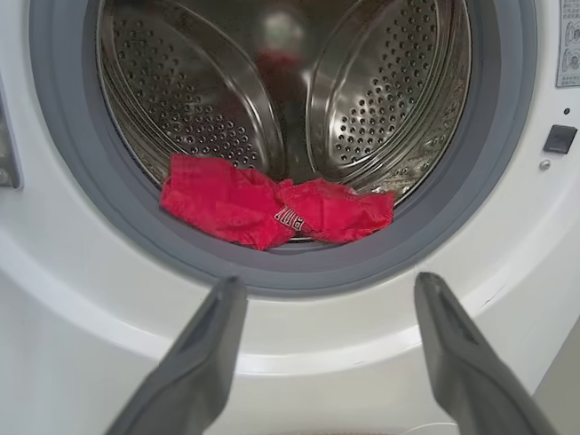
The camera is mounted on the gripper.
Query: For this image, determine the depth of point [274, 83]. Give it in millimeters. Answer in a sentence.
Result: The camera is 630 millimeters from point [274, 83].
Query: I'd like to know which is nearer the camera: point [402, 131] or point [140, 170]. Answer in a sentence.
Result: I'd say point [140, 170].
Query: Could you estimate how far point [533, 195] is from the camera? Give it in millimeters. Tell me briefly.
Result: Maybe 340 millimeters.
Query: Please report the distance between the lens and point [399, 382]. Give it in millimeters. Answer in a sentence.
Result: Point [399, 382] sits about 415 millimeters away.
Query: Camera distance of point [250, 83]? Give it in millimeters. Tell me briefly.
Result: Somewhere near 633 millimeters.
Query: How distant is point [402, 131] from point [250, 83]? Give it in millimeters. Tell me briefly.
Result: About 233 millimeters apart.
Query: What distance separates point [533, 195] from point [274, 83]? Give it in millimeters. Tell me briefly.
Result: Looks like 403 millimeters.
